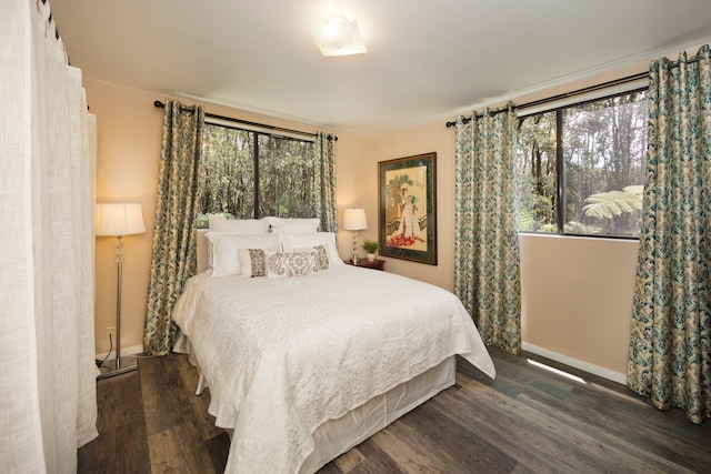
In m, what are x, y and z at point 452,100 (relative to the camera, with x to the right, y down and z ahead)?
(1.01, -1.42, 3.07)

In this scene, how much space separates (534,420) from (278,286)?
6.49 ft

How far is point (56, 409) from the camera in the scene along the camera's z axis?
1.21 meters

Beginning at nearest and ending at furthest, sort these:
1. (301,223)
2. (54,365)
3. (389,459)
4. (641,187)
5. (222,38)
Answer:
(54,365)
(389,459)
(222,38)
(641,187)
(301,223)

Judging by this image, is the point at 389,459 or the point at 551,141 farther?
the point at 551,141

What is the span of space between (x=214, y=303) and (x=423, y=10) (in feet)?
7.38

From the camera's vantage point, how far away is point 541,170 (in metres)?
2.90

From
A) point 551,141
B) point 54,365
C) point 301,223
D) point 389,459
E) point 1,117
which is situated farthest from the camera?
point 301,223

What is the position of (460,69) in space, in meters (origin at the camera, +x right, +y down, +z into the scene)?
(0.86, -1.37, 2.42)

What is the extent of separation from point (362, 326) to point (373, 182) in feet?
10.5

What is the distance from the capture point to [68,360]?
127cm

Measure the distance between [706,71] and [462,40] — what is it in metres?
1.54

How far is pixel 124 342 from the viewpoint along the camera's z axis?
2.75 meters

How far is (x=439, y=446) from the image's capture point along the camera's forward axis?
1.70 metres

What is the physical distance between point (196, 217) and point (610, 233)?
12.3 ft

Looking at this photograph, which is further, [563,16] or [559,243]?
[559,243]

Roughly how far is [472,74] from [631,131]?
1343 millimetres

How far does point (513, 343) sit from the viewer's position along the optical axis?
2854mm

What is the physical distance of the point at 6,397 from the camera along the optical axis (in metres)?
0.76

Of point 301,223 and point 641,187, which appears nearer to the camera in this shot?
point 641,187

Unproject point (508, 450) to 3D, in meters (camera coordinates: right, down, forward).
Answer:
(0.86, 1.20, 1.67)

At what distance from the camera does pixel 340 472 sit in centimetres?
153

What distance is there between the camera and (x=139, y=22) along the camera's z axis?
1.82m
